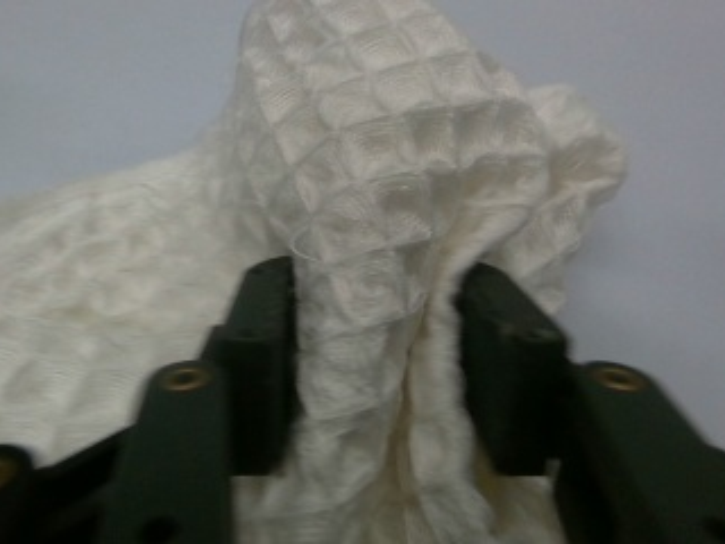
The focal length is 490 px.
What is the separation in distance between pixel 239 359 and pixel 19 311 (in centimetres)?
11.2

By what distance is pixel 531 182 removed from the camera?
10.2 centimetres

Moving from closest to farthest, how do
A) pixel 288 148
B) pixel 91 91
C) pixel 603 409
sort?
pixel 603 409 < pixel 288 148 < pixel 91 91

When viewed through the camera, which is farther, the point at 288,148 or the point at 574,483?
the point at 288,148

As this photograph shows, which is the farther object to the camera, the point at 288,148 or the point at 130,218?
the point at 130,218

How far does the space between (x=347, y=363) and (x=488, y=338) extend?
2.3 cm

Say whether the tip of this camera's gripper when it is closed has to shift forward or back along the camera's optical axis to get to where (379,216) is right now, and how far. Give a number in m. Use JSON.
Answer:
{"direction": "back", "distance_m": 0.029}

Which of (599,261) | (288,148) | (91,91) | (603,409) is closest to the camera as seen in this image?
(603,409)

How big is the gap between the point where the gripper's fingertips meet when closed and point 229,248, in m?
0.054

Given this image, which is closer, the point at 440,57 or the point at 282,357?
the point at 282,357

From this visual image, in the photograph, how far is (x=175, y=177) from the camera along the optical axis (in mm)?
167

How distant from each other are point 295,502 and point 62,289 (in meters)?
0.115

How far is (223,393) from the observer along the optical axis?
6.5 centimetres

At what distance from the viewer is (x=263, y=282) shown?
0.091m

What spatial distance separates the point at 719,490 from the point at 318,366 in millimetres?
53

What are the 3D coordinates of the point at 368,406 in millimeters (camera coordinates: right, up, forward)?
(1, -22, 79)

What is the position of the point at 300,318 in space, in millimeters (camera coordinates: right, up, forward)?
(-11, -8, 88)

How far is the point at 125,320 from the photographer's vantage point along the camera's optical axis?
0.463 ft

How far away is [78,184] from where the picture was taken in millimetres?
171

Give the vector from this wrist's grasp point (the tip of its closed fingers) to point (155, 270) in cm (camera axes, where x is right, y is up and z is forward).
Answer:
(-6.8, 0.7, 4.0)

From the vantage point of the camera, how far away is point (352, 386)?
0.080 metres

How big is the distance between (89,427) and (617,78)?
201 mm

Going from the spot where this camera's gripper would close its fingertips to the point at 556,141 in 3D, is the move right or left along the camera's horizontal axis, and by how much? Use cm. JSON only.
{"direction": "right", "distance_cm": 4.2}

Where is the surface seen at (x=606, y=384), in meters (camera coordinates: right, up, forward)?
(0.033, -0.015, 0.070)

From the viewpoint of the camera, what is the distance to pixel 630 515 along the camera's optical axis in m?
0.054

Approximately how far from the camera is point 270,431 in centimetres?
7.5

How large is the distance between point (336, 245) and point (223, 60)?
14.8cm
